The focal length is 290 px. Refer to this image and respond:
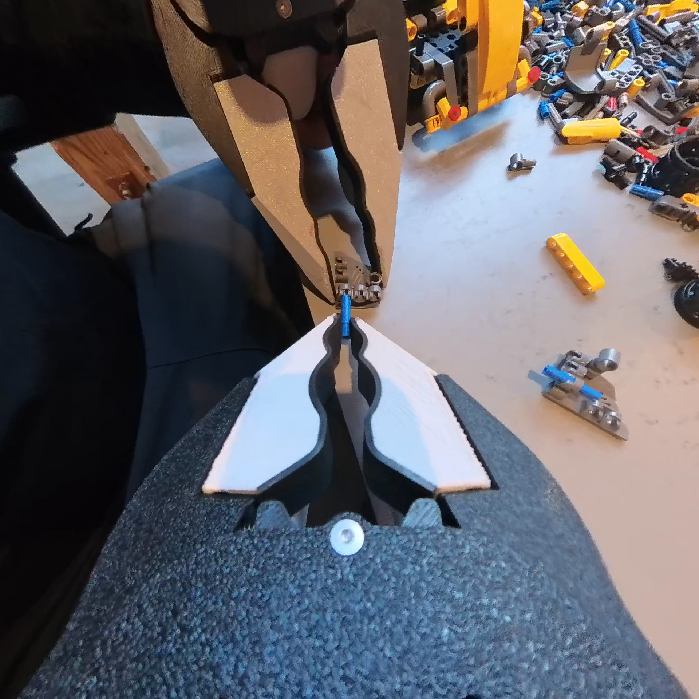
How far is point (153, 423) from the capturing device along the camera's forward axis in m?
0.218

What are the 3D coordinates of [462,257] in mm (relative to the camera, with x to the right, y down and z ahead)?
(68, -56, 177)

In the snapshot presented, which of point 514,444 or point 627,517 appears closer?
point 514,444

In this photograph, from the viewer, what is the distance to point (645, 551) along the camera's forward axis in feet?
0.400

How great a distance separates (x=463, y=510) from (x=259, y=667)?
4.2cm

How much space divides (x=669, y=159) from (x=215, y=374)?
0.335m

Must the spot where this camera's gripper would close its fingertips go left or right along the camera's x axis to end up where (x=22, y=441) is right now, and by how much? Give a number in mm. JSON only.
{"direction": "left", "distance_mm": 172}

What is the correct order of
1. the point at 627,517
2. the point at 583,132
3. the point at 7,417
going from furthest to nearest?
1. the point at 583,132
2. the point at 7,417
3. the point at 627,517

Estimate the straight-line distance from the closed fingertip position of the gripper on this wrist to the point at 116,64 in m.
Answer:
0.253

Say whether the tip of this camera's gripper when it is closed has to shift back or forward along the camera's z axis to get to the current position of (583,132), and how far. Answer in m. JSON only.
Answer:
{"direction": "forward", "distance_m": 0.044}

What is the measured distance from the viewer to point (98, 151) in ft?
2.691

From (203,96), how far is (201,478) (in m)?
0.139

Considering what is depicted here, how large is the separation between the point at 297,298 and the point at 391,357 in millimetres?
206

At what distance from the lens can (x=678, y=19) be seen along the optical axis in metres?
0.227

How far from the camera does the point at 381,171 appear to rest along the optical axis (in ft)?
0.452

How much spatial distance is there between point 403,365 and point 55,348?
0.688ft

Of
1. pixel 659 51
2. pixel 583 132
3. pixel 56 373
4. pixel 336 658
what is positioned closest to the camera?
pixel 336 658

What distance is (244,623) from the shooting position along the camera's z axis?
42mm

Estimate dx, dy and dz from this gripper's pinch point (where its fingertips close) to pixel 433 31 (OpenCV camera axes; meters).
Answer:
(0.059, -0.208, 0.052)

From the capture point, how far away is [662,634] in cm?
11.2

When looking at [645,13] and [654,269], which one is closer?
[654,269]

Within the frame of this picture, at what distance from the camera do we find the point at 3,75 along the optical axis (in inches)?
8.37

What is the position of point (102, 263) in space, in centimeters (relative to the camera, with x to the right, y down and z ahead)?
(-22.1, -7.7, 26.3)

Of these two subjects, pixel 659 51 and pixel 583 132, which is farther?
pixel 659 51

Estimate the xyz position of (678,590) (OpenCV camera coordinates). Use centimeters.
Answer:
(13.1, 9.6, 11.7)

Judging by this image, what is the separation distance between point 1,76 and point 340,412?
1.132ft

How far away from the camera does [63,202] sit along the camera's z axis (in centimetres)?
114.8
